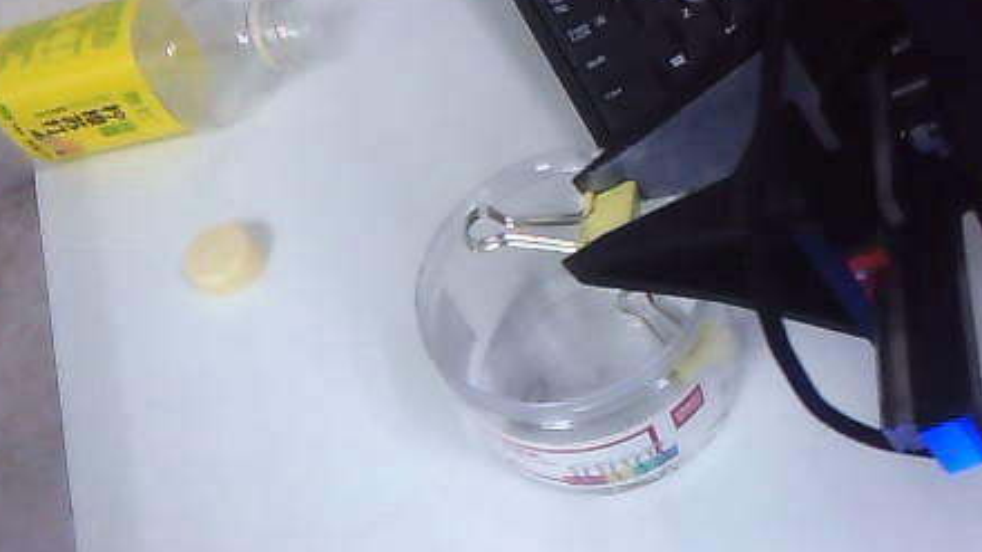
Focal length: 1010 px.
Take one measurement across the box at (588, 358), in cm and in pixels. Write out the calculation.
Real span ≈ 11.6 cm
Edges: (451, 214), (686, 462)
Apparent span = sqrt((686 - 451)^2 + (462 - 214)^2) = 342 px
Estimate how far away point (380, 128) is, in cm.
47.5
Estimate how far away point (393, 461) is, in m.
0.386
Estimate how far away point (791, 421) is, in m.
0.347
